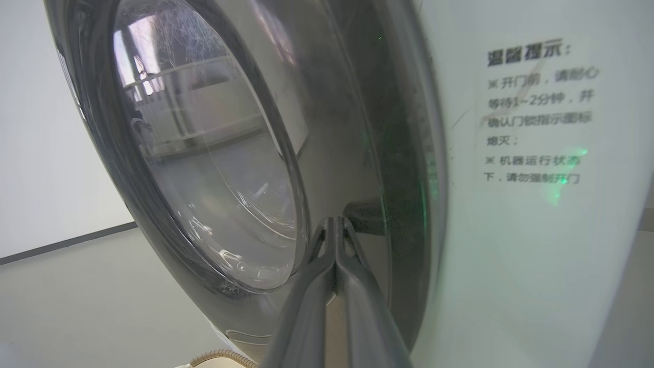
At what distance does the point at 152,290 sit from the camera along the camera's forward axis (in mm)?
834

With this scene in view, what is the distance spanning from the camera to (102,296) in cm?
85.0

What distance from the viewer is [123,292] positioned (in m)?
0.855
